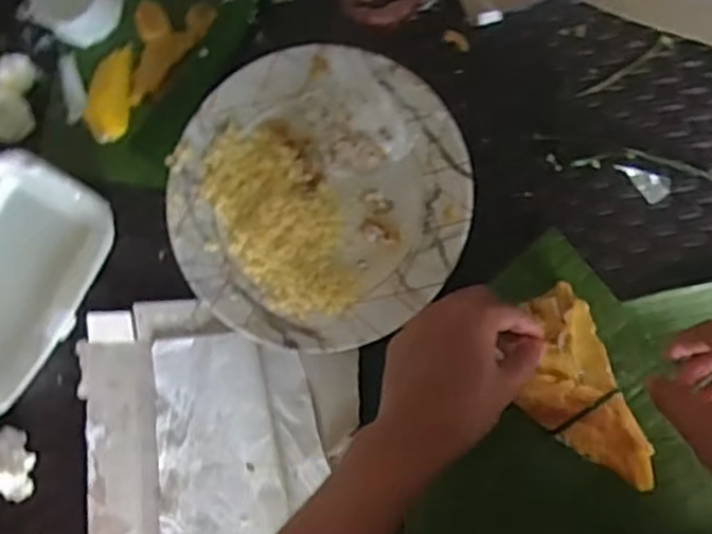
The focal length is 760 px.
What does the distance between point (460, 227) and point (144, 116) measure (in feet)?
0.839

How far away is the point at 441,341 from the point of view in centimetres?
44.2

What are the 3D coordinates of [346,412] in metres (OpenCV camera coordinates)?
(-0.007, 0.107, 0.559)

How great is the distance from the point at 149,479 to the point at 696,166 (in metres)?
0.460

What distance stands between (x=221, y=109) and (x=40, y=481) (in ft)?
1.026

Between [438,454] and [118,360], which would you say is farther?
[118,360]

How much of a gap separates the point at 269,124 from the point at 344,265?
119 millimetres

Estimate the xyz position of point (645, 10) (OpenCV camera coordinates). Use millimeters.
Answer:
(208, -184, 540)

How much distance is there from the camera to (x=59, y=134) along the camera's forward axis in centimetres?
59.4

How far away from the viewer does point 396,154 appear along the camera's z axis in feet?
1.816

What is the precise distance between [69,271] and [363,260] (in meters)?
0.223

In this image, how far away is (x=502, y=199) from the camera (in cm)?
55.7

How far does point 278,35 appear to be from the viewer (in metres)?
0.589

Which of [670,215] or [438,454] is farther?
[670,215]

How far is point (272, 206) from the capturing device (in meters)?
0.548

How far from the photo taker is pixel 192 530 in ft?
1.842

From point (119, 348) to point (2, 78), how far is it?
22.1cm

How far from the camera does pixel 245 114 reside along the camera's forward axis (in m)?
0.565

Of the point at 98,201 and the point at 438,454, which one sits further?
the point at 98,201

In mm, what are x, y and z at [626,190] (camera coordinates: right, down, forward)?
(194, -55, 539)

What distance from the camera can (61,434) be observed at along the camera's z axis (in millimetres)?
575
